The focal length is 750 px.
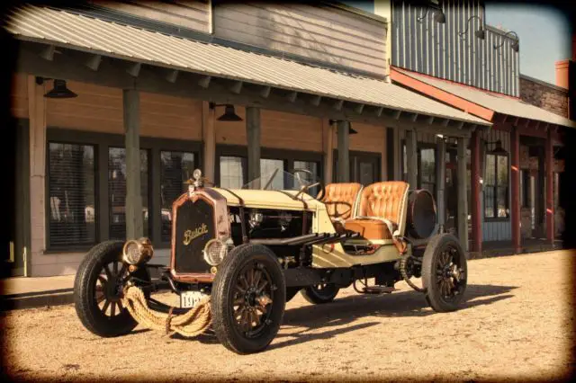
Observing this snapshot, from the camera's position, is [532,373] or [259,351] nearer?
[532,373]

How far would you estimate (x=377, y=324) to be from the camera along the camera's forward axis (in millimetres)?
8008

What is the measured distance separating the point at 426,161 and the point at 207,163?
27.2 ft

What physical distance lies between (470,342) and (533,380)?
5.11 feet

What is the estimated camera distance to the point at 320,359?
6.00 m

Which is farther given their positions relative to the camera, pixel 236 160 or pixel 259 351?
pixel 236 160

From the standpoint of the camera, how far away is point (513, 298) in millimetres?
9945

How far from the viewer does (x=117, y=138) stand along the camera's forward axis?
13.7 meters

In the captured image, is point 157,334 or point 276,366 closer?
point 276,366

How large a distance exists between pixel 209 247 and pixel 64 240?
7.02 meters

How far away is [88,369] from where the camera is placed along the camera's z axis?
227 inches

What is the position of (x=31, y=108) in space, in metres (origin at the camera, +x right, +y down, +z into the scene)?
(-4.20, -1.36, 12.34)

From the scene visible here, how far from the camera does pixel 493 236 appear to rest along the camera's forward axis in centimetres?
2339

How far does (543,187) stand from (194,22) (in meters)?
16.4

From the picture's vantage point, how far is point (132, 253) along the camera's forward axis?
7.15 m

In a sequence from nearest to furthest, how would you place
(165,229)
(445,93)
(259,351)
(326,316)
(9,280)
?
(259,351), (326,316), (9,280), (165,229), (445,93)

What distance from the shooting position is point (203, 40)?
15094 millimetres

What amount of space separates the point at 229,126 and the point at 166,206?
90.0 inches

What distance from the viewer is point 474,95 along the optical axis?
21281 millimetres

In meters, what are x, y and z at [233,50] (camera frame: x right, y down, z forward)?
(-1.09, -2.82, 15.09)

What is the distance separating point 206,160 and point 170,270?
7921 mm

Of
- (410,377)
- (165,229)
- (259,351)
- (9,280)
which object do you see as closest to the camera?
(410,377)

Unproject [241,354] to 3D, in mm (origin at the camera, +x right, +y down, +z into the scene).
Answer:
(-382, 1345, 6211)
